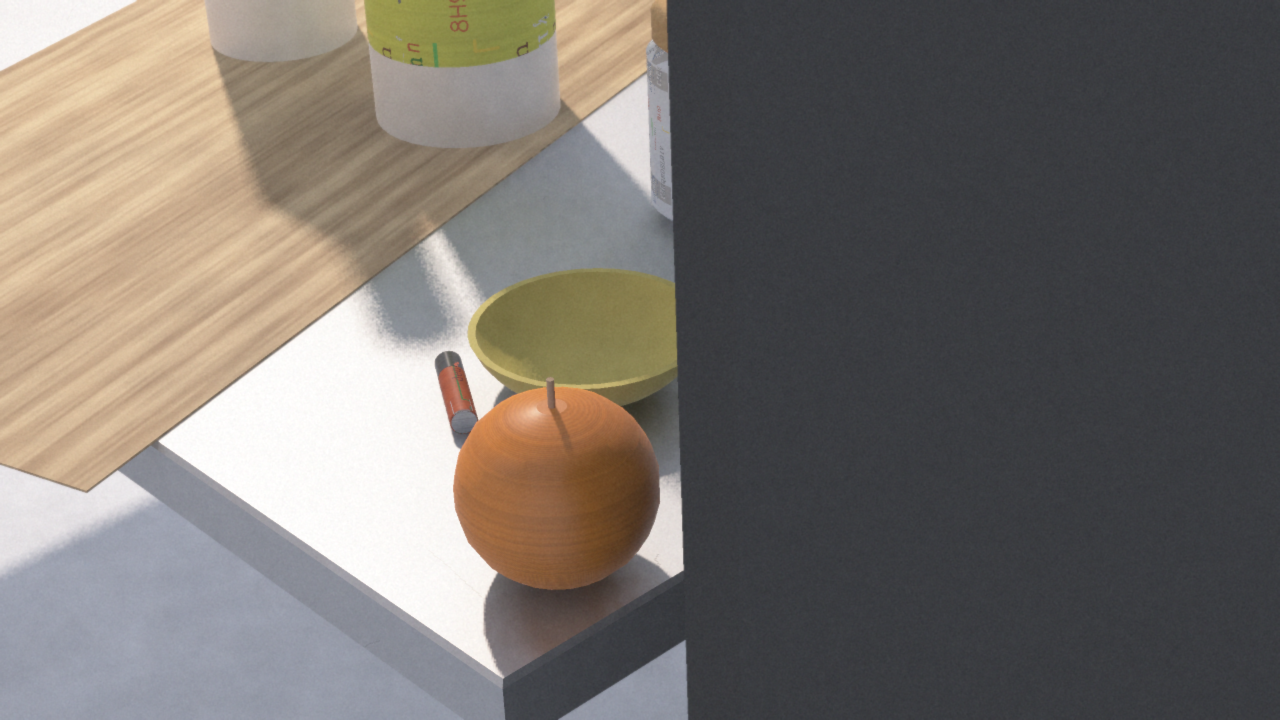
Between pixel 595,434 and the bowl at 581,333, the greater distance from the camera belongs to the bowl at 581,333.
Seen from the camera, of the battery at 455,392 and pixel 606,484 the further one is the battery at 455,392.
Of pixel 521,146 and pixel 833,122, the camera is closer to pixel 833,122.
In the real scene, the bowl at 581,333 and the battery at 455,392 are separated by 7 centimeters, point to point.
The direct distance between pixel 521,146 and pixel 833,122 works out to 51 centimeters.
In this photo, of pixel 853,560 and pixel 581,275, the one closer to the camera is pixel 853,560.
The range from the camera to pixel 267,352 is 85 centimeters.
